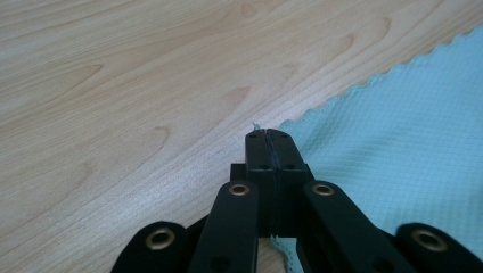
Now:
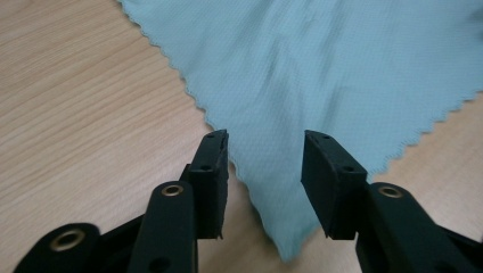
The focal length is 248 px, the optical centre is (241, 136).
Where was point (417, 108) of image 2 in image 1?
out of view
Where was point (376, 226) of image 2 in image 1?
on the gripper
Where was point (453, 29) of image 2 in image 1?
out of view
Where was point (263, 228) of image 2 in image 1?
out of view
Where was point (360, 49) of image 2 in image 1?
out of view
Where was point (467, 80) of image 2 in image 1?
out of view
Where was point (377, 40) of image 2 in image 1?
out of view
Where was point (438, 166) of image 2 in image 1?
out of view
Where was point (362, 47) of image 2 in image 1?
out of view
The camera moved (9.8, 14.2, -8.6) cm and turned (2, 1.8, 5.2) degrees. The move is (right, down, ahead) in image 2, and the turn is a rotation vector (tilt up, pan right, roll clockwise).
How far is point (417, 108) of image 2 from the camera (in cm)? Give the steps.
Match in image 1: out of view, so can't triangulate
Estimated depth ≈ 15.2 cm
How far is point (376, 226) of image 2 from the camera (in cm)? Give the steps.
Match in image 1: it moves with the camera, so can't triangulate
Estimated depth ≈ 6.0 cm
